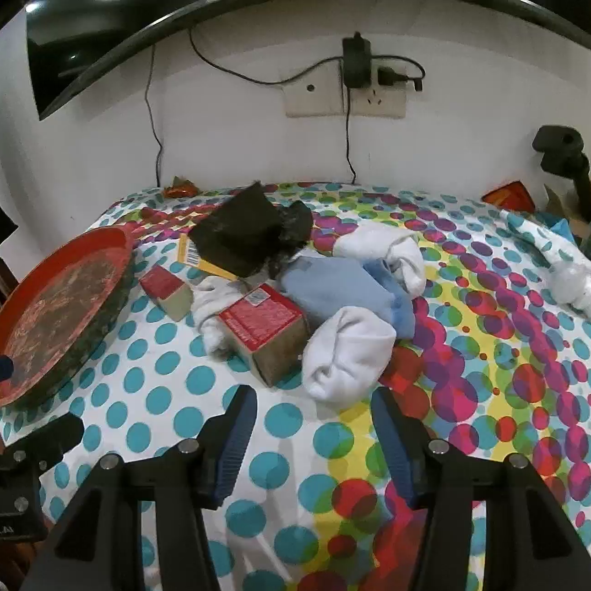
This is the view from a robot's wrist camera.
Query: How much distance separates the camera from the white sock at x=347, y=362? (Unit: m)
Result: 0.148 meters
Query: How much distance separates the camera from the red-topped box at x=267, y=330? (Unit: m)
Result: 0.166 meters
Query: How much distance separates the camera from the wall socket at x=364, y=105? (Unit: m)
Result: 0.298 meters
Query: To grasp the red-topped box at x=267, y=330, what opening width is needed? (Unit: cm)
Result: 4.4 centimeters
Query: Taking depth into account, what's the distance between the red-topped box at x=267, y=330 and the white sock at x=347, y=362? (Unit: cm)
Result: 5.2 centimeters
